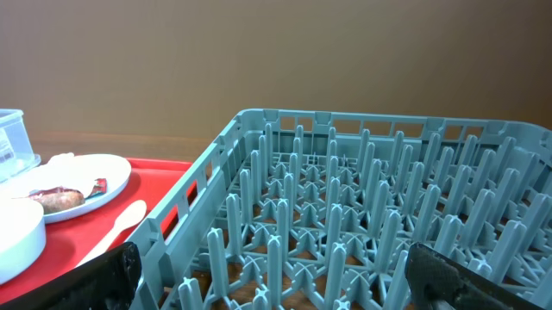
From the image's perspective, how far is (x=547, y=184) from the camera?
1.303 feet

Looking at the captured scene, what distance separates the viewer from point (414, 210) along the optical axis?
14.98 inches

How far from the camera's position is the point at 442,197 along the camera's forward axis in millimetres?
415

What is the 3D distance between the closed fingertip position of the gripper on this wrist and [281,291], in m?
0.189

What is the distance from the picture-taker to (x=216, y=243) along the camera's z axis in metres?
0.239

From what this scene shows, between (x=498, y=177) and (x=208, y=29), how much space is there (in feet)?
1.908

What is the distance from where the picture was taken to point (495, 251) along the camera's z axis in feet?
0.875

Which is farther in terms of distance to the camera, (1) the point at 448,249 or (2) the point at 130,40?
(2) the point at 130,40

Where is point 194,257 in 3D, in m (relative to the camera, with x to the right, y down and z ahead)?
(-0.088, 0.115, 0.311)

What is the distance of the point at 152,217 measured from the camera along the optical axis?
24.3 centimetres

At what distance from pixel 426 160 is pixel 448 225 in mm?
239

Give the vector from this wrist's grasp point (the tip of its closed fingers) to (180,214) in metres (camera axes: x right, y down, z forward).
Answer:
(-0.097, 0.029, 0.198)

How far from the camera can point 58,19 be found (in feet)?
1.882

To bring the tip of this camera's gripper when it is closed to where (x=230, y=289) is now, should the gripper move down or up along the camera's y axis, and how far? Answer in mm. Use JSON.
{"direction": "down", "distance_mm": 101}

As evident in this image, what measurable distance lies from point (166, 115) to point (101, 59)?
0.178 meters

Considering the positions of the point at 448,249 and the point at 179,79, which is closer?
the point at 448,249

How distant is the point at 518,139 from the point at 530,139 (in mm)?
15

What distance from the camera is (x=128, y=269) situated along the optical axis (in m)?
0.087

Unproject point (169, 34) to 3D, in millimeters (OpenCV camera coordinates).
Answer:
(-210, -242, 563)

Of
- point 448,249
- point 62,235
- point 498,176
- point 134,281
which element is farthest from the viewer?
point 498,176

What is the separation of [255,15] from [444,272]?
549 millimetres

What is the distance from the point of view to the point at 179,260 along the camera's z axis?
283 millimetres

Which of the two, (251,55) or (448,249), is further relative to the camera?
(251,55)

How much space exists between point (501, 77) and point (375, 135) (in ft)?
0.924

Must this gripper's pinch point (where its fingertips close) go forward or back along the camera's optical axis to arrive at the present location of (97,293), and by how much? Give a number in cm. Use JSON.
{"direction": "back", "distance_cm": 2.2}

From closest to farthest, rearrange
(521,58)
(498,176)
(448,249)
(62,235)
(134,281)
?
(134,281), (448,249), (62,235), (498,176), (521,58)

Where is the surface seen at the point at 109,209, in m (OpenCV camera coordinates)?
(-0.239, 0.082, 0.407)
